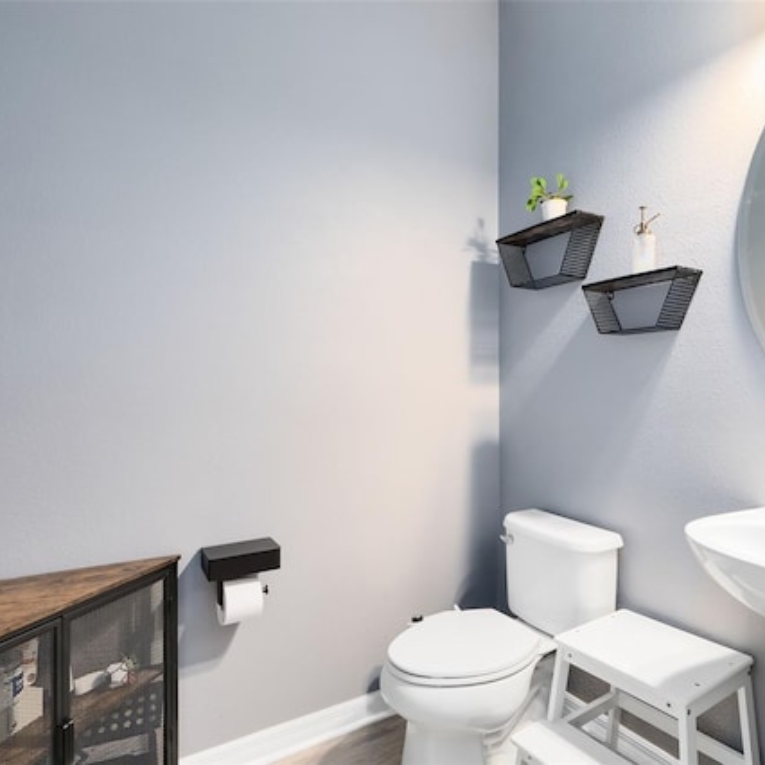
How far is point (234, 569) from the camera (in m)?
1.501
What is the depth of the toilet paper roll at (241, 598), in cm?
149.4
